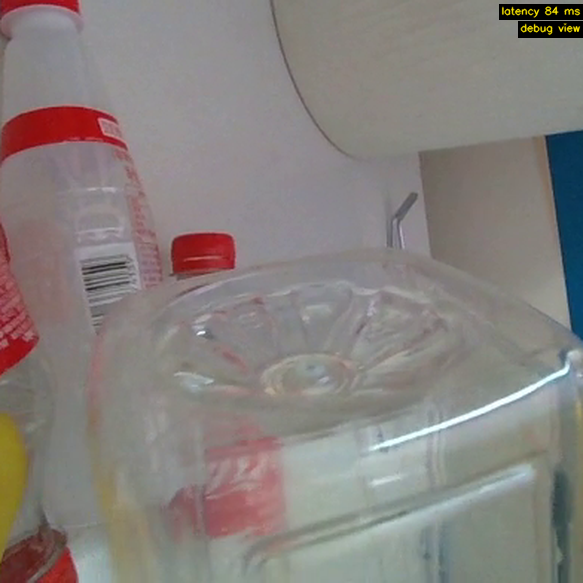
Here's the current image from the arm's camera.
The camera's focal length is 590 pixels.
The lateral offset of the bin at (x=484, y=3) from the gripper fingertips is 10 centimetres to the right.
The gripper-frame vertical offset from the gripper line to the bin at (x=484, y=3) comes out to 4 centimetres up.
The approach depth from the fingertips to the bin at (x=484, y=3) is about 30 centimetres.
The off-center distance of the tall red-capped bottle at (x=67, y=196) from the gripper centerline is 8 centimetres to the left.
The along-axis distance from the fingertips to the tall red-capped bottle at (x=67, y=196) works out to 11 centimetres.
